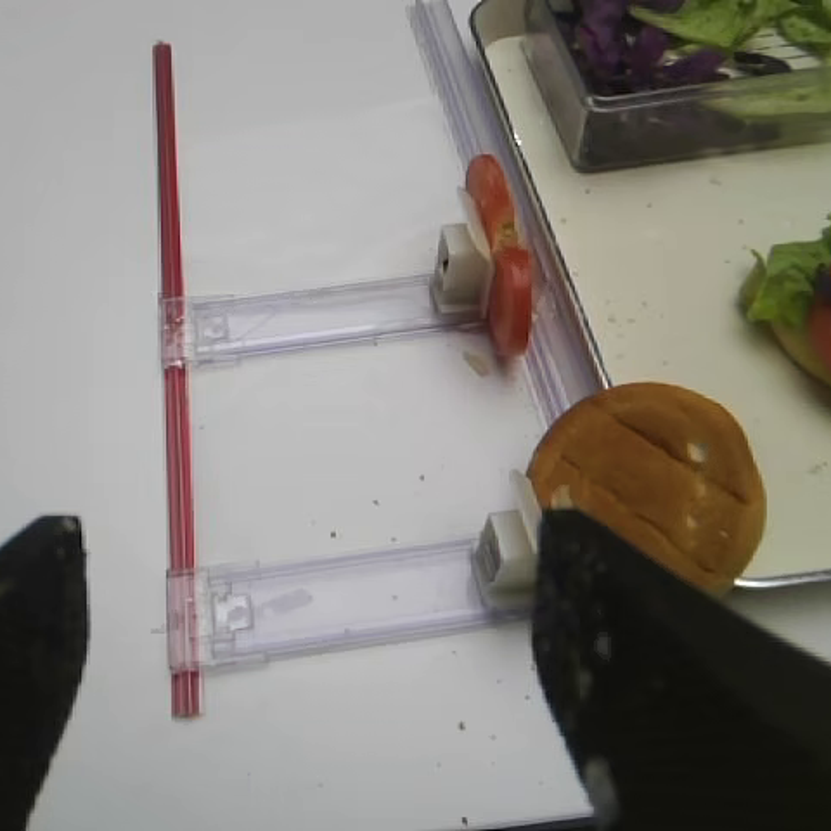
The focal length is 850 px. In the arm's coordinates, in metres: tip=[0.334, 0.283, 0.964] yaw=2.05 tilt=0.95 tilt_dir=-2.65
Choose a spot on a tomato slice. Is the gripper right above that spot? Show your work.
Tomato slice: at (513, 284)
Going straight down, the gripper lands at: (315, 786)
Error right in the image ≈ 0.084 m
Error up in the image ≈ 0.175 m
Image right, in the arm's axes = (cos(yaw), sin(yaw)) = (cos(2.05), sin(2.05)) = (-0.461, 0.887)
Image up, in the arm's axes = (-sin(yaw), cos(yaw)) = (-0.887, -0.461)
Move = error right × image right + error up × image up = 0.084 × (-0.461, 0.887) + 0.175 × (-0.887, -0.461) = (-0.194, -0.006) m
Target = tip + move = (0.334, 0.283) + (-0.194, -0.006) = (0.140, 0.277) m
Length of the move = √((-0.194)² + (-0.006)²) = 0.194 m
Lined up (within 0.02 m)? 0.194 ≥ 0.02, so no
